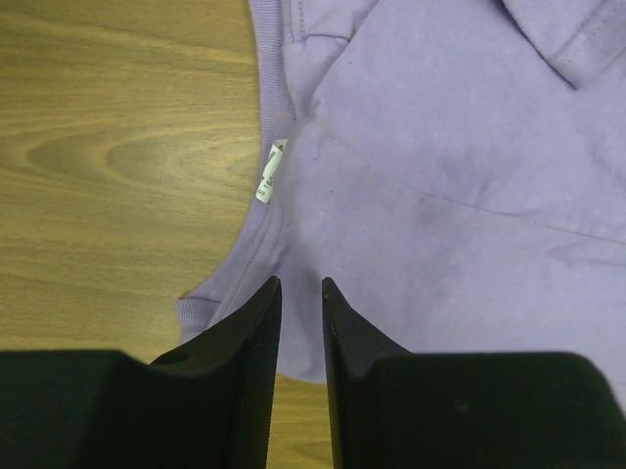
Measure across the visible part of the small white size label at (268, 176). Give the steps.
True span ≈ 3.0 cm
Edge pixels: (261, 202), (280, 140)
Span in pixels = √((280 - 261)² + (202 - 140)²) = 65 px
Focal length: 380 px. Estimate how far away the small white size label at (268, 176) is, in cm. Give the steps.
Distance = focal length × true span / span in pixels = 380 × 3.0 / 65 = 17.5 cm
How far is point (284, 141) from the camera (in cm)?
17.4
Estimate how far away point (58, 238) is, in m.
0.182
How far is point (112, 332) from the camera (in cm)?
18.9
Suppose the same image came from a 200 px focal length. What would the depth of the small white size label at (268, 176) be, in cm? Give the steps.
Distance = focal length × true span / span in pixels = 200 × 3.0 / 65 = 9.2 cm
